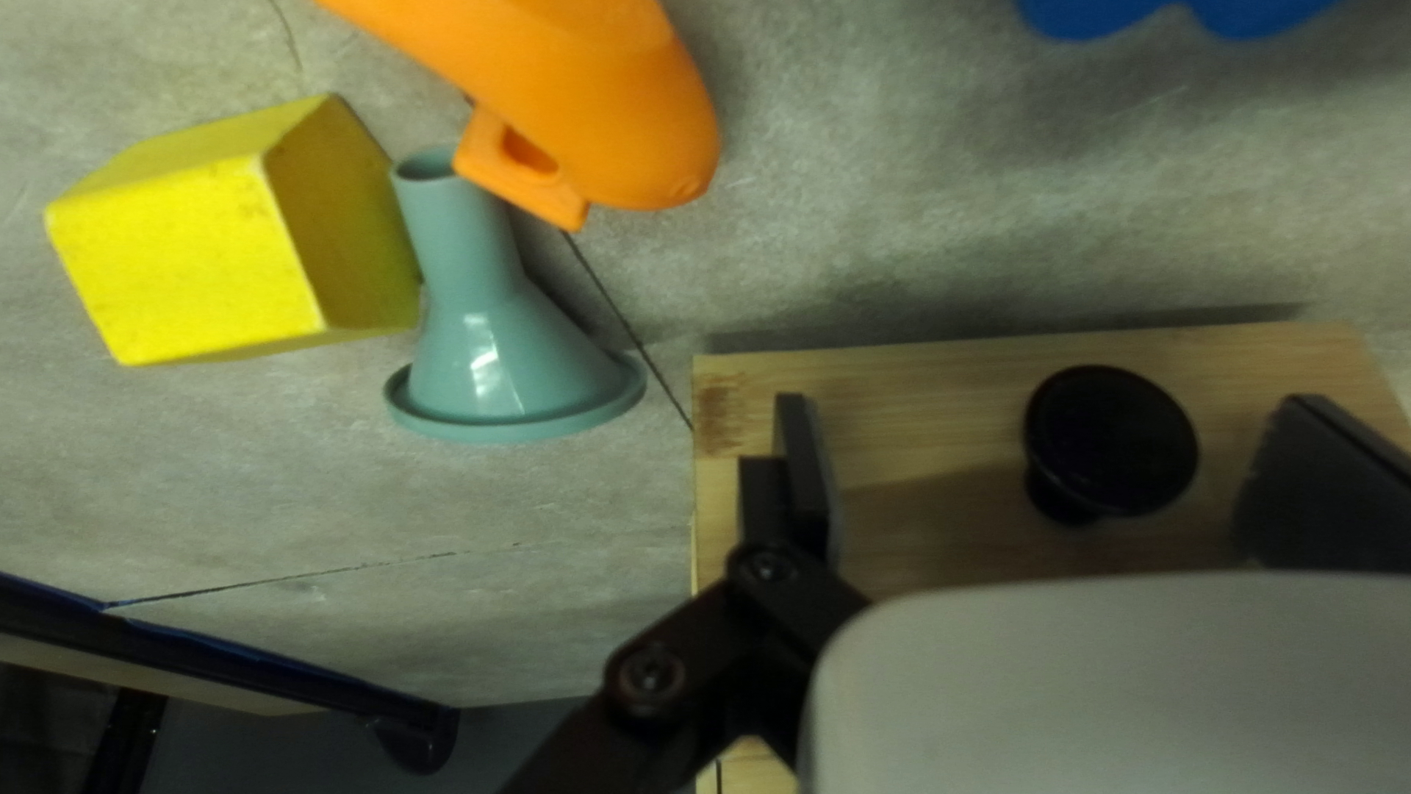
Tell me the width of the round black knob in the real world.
34 mm
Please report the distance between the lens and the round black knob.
153 mm
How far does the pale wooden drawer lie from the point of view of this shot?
177 mm
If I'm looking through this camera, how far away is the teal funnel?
144 mm
